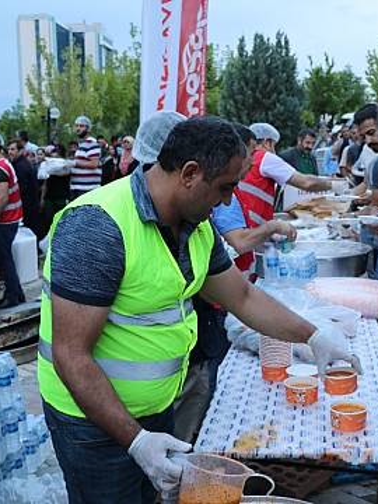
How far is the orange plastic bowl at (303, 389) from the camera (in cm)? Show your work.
Opposite edges: (285, 391), (318, 391)
Actual size ≈ 12.5 cm
Size in pixels = 318 - 285 = 33 px
Focal length ≈ 720 px
Distance from the camera = focal length · actual size / size in pixels = 720 · 12.5 / 33 = 272.7 cm
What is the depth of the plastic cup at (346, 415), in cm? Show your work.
Opposite edges: (330, 416), (367, 416)
Actual size ≈ 12.4 cm
Size in pixels = 367 - 330 = 37 px
Distance from the camera = focal length · actual size / size in pixels = 720 · 12.4 / 37 = 241.3 cm
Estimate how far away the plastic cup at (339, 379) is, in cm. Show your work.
Opposite edges: (322, 381), (357, 381)
Actual size ≈ 13.4 cm
Size in pixels = 357 - 322 = 35 px
Distance from the camera = focal length · actual size / size in pixels = 720 · 13.4 / 35 = 275.7 cm
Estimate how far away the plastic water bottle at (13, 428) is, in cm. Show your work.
Opposite edges: (14, 409), (12, 453)
Actual size ≈ 20.5 cm
Size in pixels = √((14 - 12)² + (453 - 409)²) = 44 px
Distance from the camera = focal length · actual size / size in pixels = 720 · 20.5 / 44 = 335.5 cm
